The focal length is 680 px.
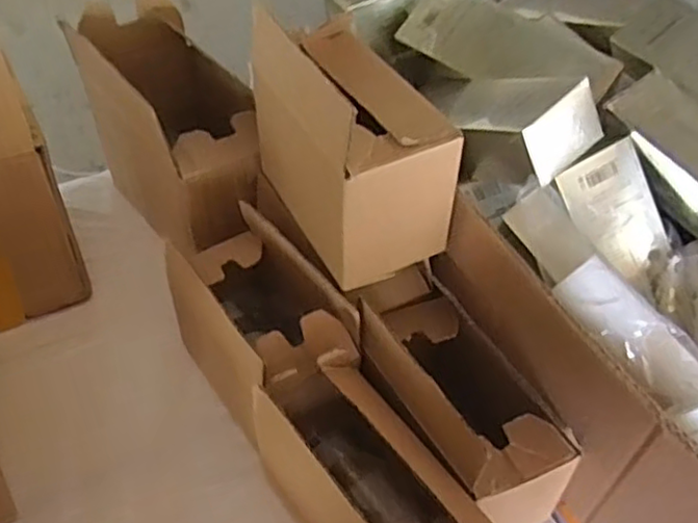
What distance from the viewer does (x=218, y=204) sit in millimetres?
675

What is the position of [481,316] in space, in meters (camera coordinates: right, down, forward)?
(0.106, 0.046, 0.556)

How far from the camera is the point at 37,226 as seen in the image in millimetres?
638

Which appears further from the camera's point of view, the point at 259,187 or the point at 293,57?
the point at 259,187

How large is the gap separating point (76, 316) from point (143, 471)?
0.212 meters

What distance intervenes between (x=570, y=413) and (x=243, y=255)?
0.307 m

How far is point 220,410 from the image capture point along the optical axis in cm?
63.4

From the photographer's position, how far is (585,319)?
48.9 centimetres

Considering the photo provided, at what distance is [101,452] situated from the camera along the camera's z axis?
0.608m

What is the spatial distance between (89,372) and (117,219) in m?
0.224

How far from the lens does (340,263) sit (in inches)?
20.91

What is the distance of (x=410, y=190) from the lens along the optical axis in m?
0.511

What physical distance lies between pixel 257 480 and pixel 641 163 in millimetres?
424

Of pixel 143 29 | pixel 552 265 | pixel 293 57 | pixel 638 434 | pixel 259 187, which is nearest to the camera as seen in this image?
pixel 638 434

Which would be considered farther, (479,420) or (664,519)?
(479,420)

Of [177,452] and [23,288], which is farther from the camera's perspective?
[23,288]

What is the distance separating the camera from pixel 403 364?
1.661 ft

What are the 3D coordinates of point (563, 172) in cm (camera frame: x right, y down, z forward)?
(17.3, -7.1, 57.7)

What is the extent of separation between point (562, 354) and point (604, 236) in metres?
0.149

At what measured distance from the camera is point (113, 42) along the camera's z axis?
759mm

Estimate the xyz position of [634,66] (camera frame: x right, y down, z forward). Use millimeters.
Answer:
(243, -165, 623)

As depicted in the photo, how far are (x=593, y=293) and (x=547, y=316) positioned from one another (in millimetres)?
40

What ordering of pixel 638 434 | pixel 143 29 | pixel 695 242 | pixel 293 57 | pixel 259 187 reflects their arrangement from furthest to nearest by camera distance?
pixel 143 29 → pixel 259 187 → pixel 695 242 → pixel 293 57 → pixel 638 434
